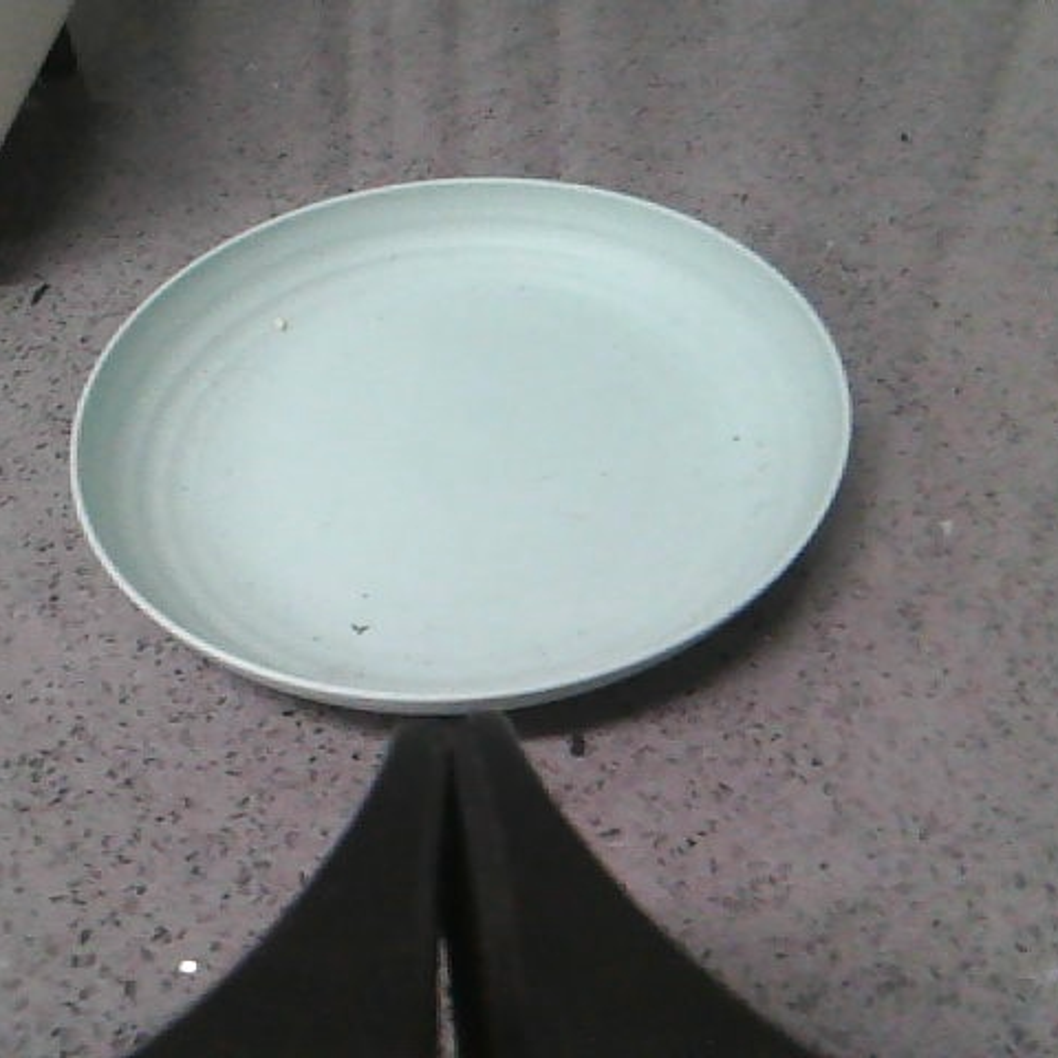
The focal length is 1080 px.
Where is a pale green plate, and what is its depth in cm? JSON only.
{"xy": [446, 446], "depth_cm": 30.3}
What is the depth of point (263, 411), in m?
0.318
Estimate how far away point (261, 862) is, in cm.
22.6
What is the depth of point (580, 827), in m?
0.227
